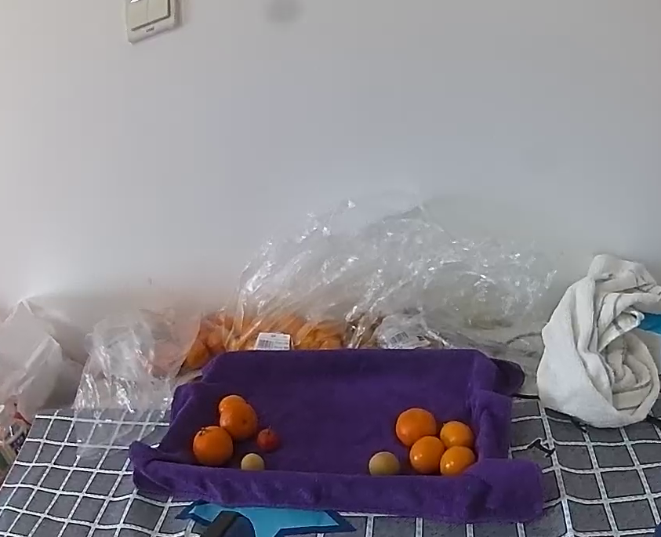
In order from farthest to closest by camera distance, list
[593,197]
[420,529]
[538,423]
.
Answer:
[593,197] → [538,423] → [420,529]

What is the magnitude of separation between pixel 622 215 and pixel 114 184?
77.0 cm

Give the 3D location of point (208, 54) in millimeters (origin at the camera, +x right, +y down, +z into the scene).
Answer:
(-188, -309, 633)

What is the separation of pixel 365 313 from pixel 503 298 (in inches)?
7.19

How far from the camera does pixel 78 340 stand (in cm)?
84.5

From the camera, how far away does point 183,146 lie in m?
0.687

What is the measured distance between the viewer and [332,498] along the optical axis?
385mm

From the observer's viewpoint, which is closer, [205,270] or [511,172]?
[511,172]

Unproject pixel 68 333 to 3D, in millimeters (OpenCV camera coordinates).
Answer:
(-520, 92, 845)

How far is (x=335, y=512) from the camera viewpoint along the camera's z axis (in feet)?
1.270

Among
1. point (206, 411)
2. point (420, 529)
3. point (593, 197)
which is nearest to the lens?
point (420, 529)

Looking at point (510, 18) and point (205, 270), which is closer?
point (510, 18)

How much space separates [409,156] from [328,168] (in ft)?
0.361

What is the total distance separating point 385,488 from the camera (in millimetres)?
369

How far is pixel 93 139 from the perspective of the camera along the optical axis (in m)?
0.706

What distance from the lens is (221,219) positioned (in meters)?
0.713

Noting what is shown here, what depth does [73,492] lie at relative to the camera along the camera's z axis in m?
0.463

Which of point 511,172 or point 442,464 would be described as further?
point 511,172

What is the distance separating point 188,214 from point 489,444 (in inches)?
21.49

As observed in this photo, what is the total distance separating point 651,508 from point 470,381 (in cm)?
24.1

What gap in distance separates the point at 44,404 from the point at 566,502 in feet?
2.620

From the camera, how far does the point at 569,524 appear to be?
0.306 metres

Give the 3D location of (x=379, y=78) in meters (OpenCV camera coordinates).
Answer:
(0.050, -0.255, 0.609)
